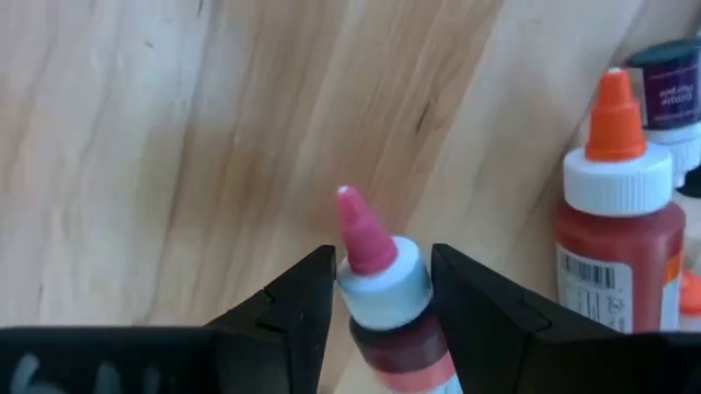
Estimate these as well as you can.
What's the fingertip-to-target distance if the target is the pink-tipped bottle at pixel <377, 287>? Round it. 0.01 meters
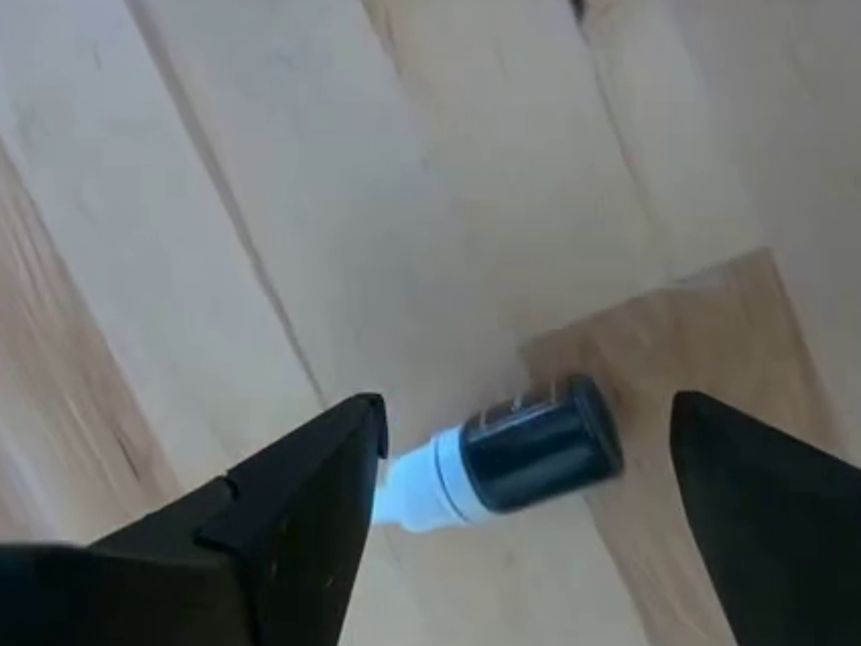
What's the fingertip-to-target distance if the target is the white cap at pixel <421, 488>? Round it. 0.03 meters
